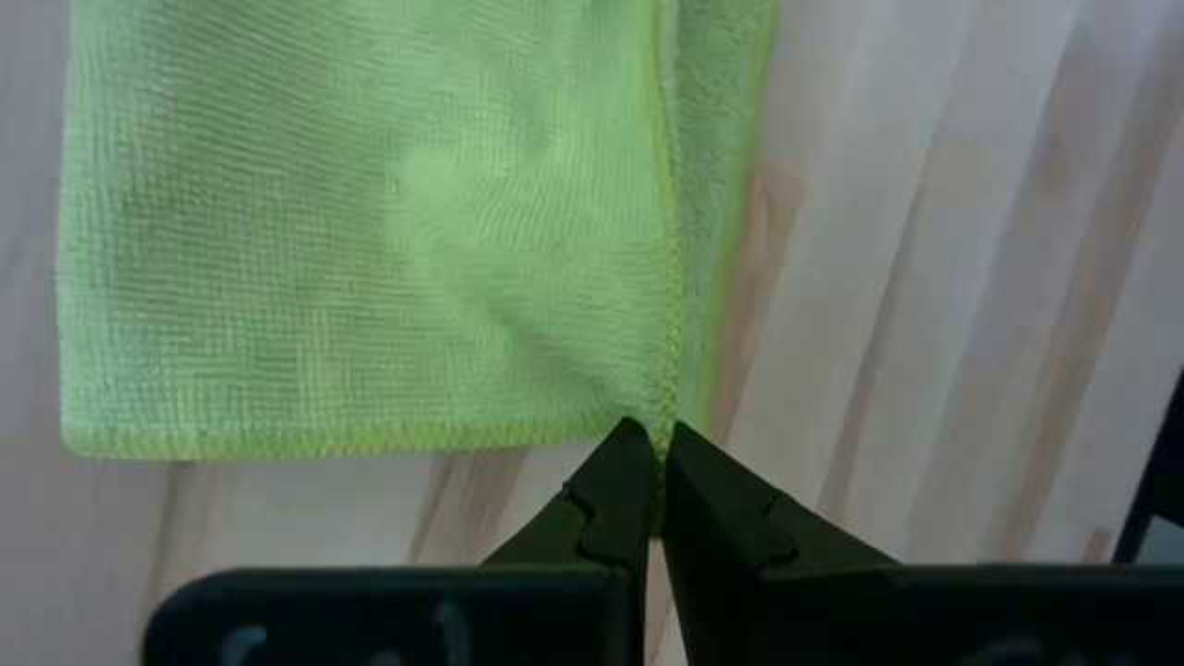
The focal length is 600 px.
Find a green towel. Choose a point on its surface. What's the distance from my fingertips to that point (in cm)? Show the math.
Where the fingertips would meet: at (652, 443), depth: about 11.0 cm
Green towel: at (404, 191), depth: about 13.4 cm
Forward = object depth - fingertip depth = 13.4 - 11.0 = 2.4 cm
Right of the fingertips: about -5.3 cm
Down from the fingertips: about -5.2 cm
Distance = sqrt(forward^2 + right^2 + down^2) = sqrt(2.4^2 + (-5.3)^2 + (-5.2)^2) = 7.8 cm
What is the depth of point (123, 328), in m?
0.110
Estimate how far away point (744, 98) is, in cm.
16.6
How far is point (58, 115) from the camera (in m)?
0.114
